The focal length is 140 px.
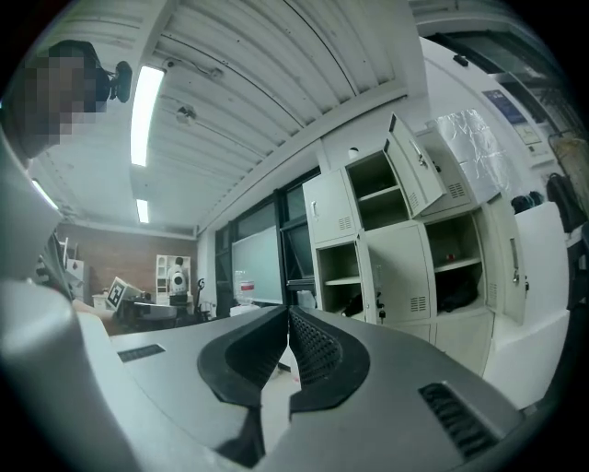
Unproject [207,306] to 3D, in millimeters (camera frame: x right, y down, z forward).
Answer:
(-1982, 1624, 2783)

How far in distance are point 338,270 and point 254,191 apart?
6.161 feet

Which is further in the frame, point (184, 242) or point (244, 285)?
point (184, 242)

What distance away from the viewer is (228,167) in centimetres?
198.3

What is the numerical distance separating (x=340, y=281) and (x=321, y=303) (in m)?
0.170

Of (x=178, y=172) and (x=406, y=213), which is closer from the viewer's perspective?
(x=406, y=213)

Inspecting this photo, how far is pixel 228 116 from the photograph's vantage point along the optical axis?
1184 mm

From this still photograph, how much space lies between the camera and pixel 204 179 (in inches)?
83.57

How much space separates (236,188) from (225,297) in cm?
207.1

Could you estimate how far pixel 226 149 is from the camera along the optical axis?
1.643 metres

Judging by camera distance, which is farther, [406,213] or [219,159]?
[219,159]

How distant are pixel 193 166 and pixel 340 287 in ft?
8.304

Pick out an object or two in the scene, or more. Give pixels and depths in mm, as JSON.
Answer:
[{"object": "lockers", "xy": [395, 248], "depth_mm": 558}]

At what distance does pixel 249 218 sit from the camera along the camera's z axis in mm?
2901

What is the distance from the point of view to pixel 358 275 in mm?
1029

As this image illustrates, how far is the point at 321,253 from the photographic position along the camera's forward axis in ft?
2.903

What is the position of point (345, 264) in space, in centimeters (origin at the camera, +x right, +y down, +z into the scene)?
(44.9, 22.4, 111.2)

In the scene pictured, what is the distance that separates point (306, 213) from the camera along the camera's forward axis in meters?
1.964
